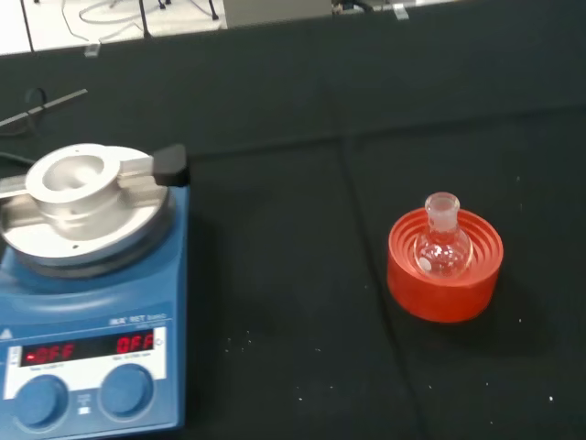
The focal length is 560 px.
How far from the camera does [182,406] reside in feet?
1.374

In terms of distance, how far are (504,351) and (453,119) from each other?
330 millimetres

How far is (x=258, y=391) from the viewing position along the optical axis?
44.9 centimetres

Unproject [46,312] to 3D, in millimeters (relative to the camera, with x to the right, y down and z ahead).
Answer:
(-200, 73, 453)

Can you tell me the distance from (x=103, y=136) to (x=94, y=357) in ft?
1.222

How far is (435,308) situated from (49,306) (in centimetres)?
31.6

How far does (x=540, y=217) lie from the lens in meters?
0.564

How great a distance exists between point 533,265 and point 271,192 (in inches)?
10.85

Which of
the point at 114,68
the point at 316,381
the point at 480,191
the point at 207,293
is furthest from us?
the point at 114,68

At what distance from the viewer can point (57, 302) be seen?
1.501ft

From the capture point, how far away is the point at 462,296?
0.459 metres

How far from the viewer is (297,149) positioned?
673 millimetres

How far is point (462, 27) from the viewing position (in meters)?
0.861

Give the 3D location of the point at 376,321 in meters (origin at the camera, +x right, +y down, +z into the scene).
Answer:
(0.071, 0.088, 0.488)

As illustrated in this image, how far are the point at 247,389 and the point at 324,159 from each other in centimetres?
30.1

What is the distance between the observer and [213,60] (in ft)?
2.769

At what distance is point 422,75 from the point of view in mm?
771

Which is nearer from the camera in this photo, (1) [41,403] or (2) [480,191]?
(1) [41,403]

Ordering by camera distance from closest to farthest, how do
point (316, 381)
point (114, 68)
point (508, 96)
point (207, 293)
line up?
point (316, 381), point (207, 293), point (508, 96), point (114, 68)

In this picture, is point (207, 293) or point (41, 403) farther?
point (207, 293)

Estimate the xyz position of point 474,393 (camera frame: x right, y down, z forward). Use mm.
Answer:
(138, 134, 435)

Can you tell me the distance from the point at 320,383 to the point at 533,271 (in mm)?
224

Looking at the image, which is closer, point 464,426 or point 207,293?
point 464,426
